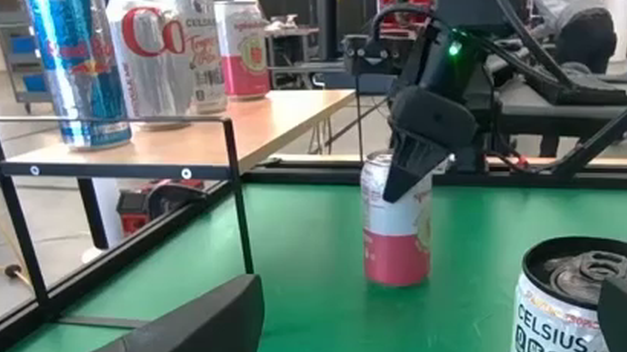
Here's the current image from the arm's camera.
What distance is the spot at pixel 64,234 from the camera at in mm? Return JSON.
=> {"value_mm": 3066}
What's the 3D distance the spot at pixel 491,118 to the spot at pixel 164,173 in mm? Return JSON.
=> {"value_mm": 522}
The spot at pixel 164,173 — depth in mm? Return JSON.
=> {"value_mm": 385}
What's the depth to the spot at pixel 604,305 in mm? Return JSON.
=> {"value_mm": 96}
